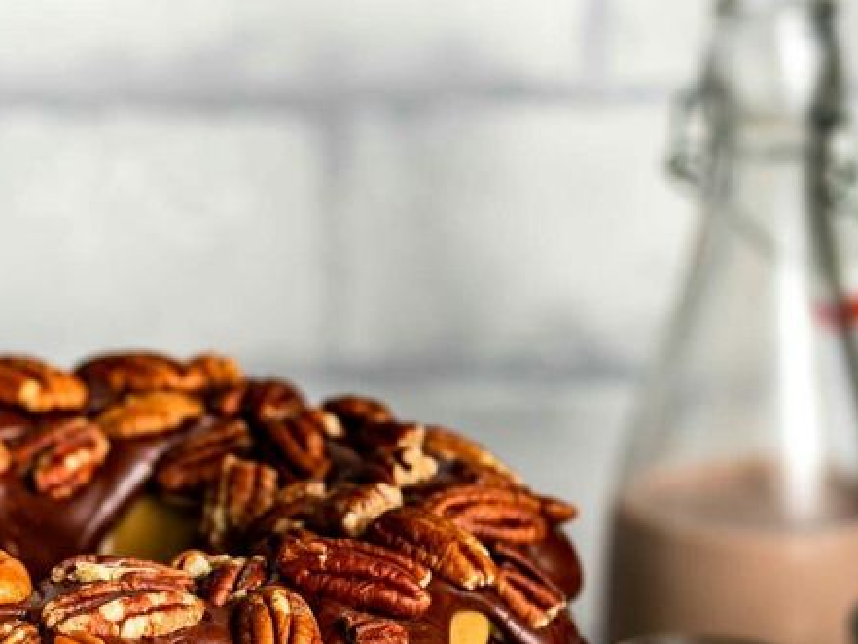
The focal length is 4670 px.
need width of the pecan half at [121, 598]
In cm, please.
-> 1.7 centimeters
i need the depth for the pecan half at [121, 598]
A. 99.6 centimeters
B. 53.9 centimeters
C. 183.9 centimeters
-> A. 99.6 centimeters
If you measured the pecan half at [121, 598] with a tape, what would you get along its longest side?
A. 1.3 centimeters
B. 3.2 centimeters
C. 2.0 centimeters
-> B. 3.2 centimeters
